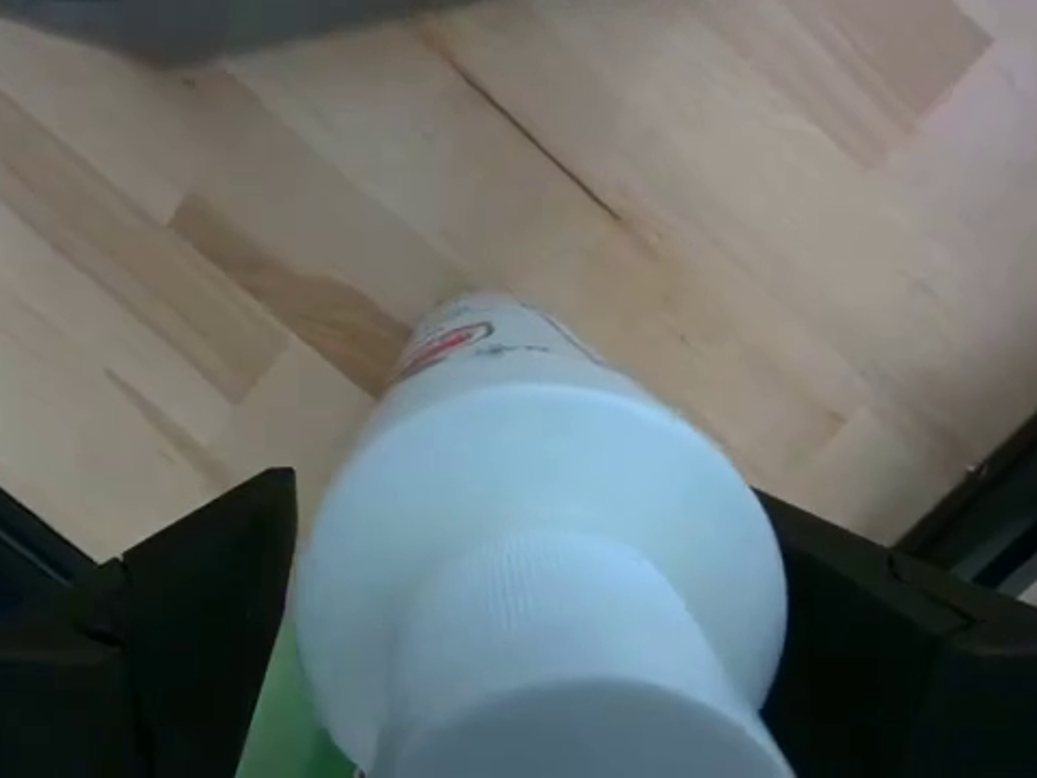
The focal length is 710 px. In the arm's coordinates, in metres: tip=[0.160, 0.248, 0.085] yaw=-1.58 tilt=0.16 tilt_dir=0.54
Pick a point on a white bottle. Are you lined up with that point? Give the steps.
White bottle: at (543, 573)
Where the gripper would land: (498, 381)
Error right in the picture ≈ 0.002 m
Error up in the picture ≈ 0.016 m (measured parallel to the ground, though from here the point appears below the landing spot)
Picture right, in the arm's axes = (cos(yaw), sin(yaw)) = (cos(-1.58), sin(-1.58)) = (-0.009, -1.000)
Picture up, in the arm's axes = (-sin(yaw), cos(yaw)) = (1.000, -0.009)
Move = error right * picture right + error up * picture up = 0.002 * (-0.009, -1.000) + 0.016 * (1.000, -0.009) = (0.016, -0.002) m
New position = tip + move = (0.160, 0.248) + (0.016, -0.002) = (0.176, 0.246) m
Distance to move = sqrt(0.016^2 + (-0.002)^2) = 0.016 m
Lined up (within 0.02 m)? 0.016 < 0.02, so yes
